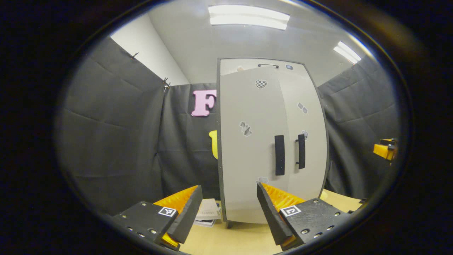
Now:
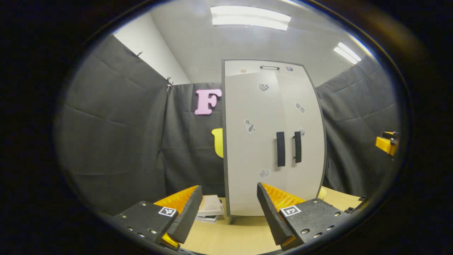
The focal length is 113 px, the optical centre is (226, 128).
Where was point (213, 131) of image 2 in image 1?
[210, 134]
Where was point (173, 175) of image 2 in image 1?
[170, 178]
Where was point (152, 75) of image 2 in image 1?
[148, 76]
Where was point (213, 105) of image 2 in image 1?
[211, 106]
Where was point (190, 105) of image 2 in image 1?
[187, 106]
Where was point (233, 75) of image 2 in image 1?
[228, 74]
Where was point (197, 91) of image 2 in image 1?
[194, 92]
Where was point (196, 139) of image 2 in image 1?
[194, 141]
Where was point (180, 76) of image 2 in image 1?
[178, 77]
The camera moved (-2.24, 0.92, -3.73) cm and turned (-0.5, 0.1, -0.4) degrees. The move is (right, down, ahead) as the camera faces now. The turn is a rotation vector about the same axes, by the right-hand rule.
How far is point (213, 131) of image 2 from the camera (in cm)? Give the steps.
In image 1: (210, 134)
Lens distortion: small
Corrected for the turn = (210, 134) rotated by (0.5, -0.1, 0.4) degrees = (210, 133)
Shift in x = 210 - 213 = -3 px, too small to triangulate
Estimated depth: about 112.5 cm
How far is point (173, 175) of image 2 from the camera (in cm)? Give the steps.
In image 1: (170, 178)
Lens distortion: too large to triangulate
Estimated depth: about 95.1 cm
